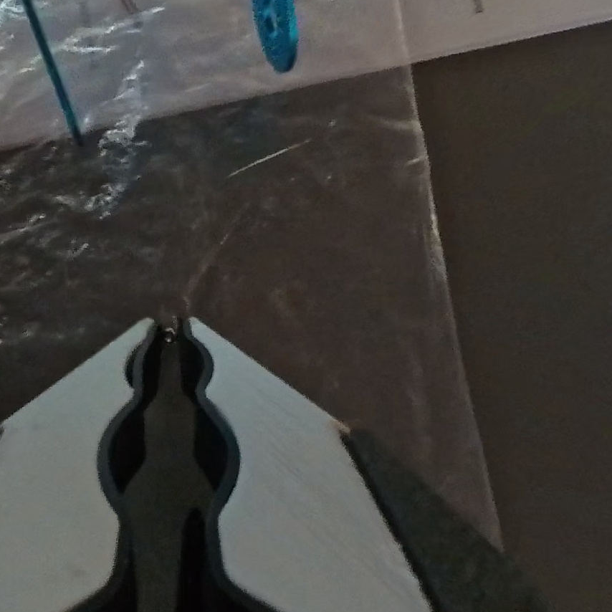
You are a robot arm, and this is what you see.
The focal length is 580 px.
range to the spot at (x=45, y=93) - 17 centimeters.
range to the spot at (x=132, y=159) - 16 centimeters.
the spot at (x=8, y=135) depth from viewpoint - 16 centimeters.
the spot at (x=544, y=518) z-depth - 16 centimeters.
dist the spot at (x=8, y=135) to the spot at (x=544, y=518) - 18 centimeters.
